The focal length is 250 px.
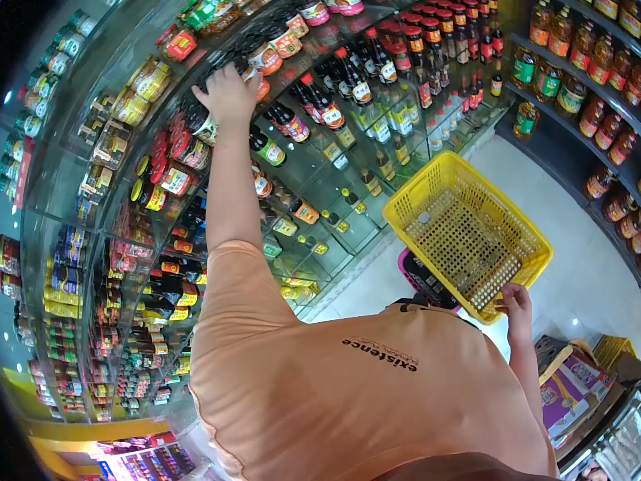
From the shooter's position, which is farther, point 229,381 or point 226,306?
point 226,306

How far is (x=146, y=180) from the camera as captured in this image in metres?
0.561

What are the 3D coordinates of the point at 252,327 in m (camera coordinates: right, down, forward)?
(-0.077, 0.095, 0.253)

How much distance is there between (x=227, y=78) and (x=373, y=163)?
0.940m

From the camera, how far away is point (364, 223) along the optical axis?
1.428 m

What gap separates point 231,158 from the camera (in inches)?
15.16

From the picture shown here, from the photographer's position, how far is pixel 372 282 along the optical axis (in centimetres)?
178.0

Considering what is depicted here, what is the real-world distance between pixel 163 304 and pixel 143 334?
1.290 ft

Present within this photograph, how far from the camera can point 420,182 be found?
0.864m

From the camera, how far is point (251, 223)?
0.403 meters

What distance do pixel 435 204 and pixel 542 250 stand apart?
56.2cm

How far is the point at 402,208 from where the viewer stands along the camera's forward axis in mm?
921

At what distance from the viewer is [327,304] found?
1.697 m

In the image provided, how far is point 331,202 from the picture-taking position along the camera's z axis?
4.834 feet

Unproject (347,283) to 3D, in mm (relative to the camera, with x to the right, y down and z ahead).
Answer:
(180, 291, 1649)

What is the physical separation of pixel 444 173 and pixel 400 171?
50.2 centimetres

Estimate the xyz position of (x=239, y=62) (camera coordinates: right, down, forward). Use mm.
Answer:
(-198, -396, 427)

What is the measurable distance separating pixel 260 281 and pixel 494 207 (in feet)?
2.840

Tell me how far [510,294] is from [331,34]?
0.854 meters
